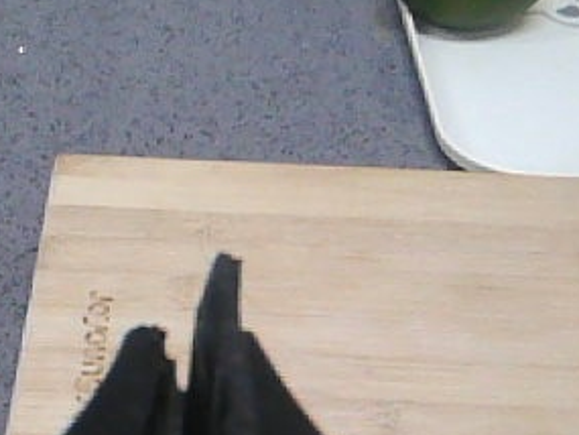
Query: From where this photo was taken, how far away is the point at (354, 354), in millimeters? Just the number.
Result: 371
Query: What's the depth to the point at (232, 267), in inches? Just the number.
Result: 5.4
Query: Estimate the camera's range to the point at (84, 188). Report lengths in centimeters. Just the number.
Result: 41.9
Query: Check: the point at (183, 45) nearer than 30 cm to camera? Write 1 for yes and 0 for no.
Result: 0
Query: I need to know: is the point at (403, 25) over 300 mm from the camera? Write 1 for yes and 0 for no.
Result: 1
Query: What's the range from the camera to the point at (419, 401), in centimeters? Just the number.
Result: 35.9
